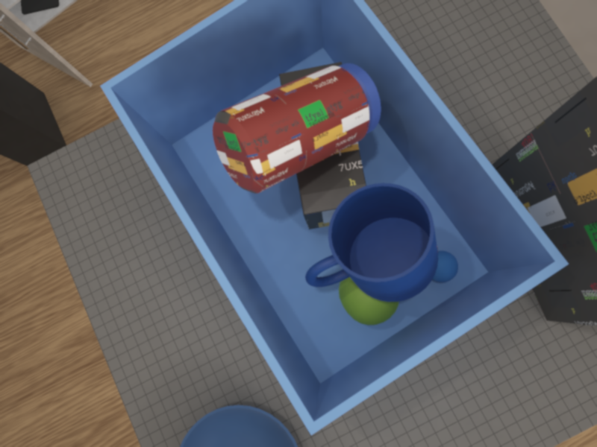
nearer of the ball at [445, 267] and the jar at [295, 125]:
jar
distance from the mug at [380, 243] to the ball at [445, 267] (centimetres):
10.4
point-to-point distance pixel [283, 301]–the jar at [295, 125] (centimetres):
25.6
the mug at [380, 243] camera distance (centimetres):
45.6
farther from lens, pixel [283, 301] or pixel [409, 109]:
pixel [283, 301]
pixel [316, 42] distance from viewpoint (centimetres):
58.4
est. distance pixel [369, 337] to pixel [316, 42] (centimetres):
38.4
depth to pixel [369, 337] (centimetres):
54.0
